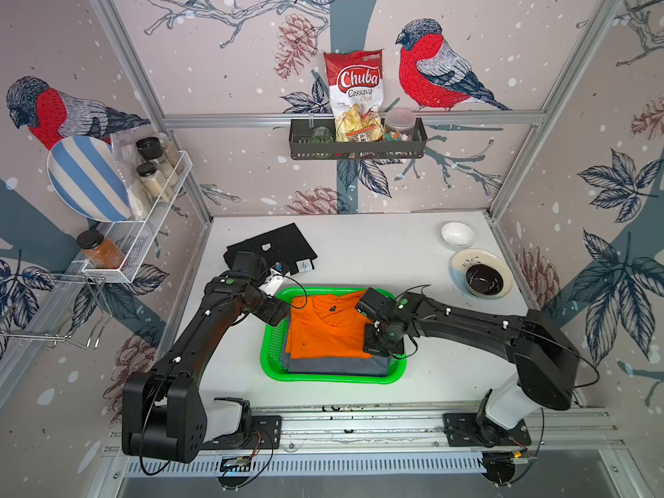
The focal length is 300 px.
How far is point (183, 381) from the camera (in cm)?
41.3
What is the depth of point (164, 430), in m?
0.413
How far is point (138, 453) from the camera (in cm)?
41.4
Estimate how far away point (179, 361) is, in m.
0.442
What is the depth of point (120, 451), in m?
0.727
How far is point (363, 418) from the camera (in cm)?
77.7
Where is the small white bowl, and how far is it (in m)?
(455, 234), 1.127 m
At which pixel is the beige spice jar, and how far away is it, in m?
(158, 187), 0.784 m
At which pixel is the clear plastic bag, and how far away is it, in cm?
(127, 157), 71.7 cm
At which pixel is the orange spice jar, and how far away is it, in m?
(100, 252), 0.619 m
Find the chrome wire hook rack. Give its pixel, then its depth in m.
(83, 319), 0.690 m
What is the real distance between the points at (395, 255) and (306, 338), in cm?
44.2
